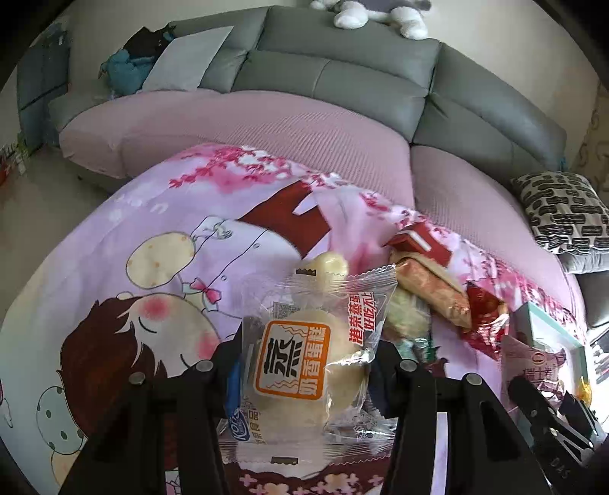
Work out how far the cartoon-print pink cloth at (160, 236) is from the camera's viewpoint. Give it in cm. About 19.1 cm.
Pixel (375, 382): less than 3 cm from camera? No.
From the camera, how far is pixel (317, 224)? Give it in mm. About 242 mm.
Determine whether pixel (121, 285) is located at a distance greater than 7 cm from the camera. Yes.
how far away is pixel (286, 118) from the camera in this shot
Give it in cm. About 48.4 cm.
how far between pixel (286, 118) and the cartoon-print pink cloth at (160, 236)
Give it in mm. About 444 mm.
